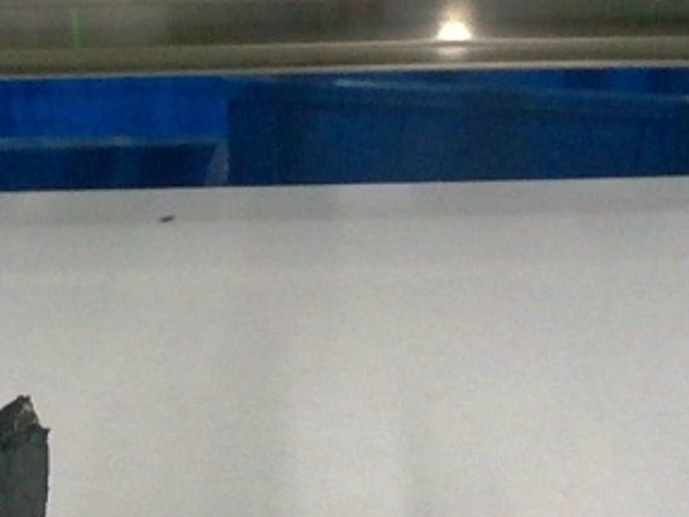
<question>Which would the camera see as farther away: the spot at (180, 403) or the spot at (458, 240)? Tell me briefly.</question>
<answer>It's the spot at (458, 240).</answer>
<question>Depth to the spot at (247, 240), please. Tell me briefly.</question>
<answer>The depth is 44.9 centimeters.</answer>
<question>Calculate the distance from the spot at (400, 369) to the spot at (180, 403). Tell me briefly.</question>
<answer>About 8.5 centimeters.</answer>
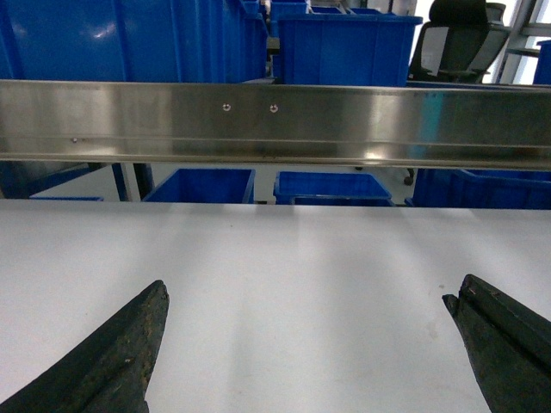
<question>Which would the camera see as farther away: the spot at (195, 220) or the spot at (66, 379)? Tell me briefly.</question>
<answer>It's the spot at (195, 220).</answer>
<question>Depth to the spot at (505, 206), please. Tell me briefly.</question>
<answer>The depth is 79.4 centimeters.</answer>
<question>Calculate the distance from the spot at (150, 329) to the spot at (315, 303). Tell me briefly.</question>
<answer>About 29.1 centimeters.</answer>
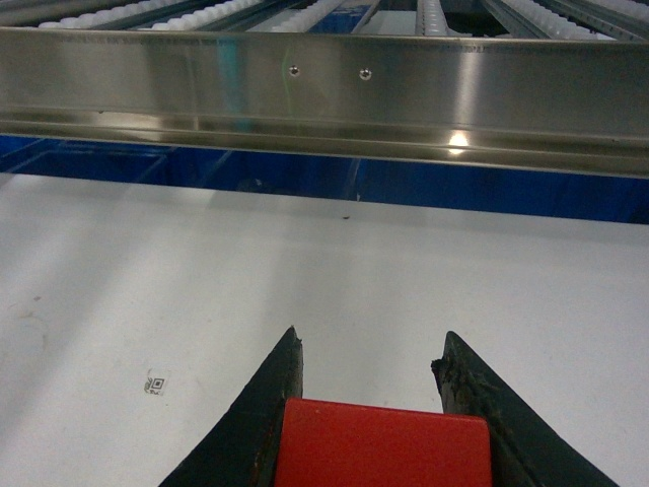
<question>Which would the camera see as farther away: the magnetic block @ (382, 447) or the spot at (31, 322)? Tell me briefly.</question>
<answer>It's the spot at (31, 322).</answer>
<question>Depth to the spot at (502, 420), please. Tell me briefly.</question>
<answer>The depth is 6.8 centimeters.</answer>
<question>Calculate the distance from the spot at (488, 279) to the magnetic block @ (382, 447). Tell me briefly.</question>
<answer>About 33.4 centimeters.</answer>
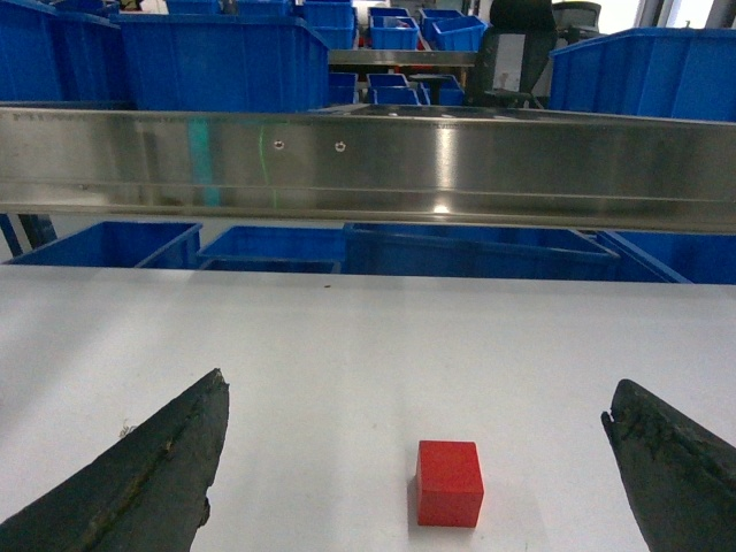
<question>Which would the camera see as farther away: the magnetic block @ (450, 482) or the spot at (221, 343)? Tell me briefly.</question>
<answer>It's the spot at (221, 343).</answer>
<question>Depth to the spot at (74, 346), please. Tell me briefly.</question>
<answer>The depth is 41.0 centimeters.</answer>
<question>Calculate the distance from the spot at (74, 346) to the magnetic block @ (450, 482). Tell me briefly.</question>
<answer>About 35.1 centimeters.</answer>
